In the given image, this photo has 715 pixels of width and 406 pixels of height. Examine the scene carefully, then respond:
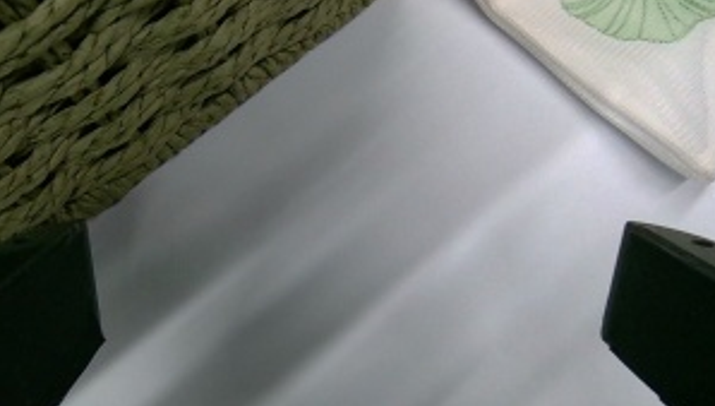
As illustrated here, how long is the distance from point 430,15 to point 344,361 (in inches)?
3.63

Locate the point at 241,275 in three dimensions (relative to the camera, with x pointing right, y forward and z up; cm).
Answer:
(-2.8, 12.4, -1.8)

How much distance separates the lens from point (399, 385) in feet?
0.402

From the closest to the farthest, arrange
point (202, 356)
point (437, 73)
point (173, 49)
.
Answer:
point (173, 49), point (202, 356), point (437, 73)

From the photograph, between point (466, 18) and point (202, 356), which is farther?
point (466, 18)

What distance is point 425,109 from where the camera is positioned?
138 millimetres

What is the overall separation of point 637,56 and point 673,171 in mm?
32

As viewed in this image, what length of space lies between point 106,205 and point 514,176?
3.98 inches

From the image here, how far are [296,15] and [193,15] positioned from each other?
33mm

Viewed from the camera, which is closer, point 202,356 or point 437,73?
point 202,356

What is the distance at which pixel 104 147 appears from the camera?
4.08 inches

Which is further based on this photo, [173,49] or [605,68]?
[605,68]

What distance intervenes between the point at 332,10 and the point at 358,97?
2.2 cm

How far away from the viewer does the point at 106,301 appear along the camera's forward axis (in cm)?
11.9

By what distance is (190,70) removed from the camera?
0.104m

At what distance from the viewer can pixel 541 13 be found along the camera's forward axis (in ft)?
0.479

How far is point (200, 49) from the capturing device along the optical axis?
10.0cm

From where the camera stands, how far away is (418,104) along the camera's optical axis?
0.138m

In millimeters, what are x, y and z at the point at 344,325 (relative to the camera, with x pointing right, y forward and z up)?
(-3, 124, -30)

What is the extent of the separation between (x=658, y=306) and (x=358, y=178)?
2.81 inches

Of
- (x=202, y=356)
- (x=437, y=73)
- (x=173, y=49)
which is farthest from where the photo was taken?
(x=437, y=73)

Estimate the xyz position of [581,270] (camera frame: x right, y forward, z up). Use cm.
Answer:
(5.5, 13.2, -1.7)

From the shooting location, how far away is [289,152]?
0.431ft
